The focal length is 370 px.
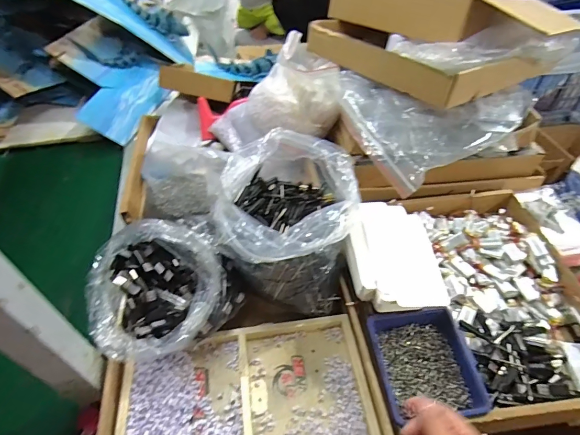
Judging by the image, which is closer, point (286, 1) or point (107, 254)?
point (107, 254)

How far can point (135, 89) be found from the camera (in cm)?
98.1

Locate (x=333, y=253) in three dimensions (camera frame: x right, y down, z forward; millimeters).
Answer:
(62, 52, 524)

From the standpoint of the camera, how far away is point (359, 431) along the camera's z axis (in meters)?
0.470

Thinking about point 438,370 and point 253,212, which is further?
point 253,212

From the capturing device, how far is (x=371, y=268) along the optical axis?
1.670 feet

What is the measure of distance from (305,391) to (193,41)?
3.936ft

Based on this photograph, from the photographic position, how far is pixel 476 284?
577 millimetres

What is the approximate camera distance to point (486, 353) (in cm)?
52.3

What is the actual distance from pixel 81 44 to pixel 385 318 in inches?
36.48

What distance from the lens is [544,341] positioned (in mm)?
538

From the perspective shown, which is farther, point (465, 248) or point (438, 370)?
point (465, 248)

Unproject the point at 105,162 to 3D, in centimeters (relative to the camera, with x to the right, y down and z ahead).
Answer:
(-44.2, -13.2, 87.6)

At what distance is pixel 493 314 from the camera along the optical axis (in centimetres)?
55.2

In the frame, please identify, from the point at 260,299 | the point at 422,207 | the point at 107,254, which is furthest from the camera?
the point at 422,207

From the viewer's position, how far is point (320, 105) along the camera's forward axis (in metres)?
0.691

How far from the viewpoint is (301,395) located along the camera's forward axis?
0.504 meters

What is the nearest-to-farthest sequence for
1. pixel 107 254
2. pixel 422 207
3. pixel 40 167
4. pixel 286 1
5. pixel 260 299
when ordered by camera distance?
pixel 107 254, pixel 260 299, pixel 422 207, pixel 40 167, pixel 286 1

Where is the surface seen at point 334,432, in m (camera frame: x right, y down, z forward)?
(0.057, 0.276, 0.471)

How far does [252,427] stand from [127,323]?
0.228 meters

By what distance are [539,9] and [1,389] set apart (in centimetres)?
116.1

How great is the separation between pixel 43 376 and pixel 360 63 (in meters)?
0.696

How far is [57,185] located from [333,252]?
69.3 cm
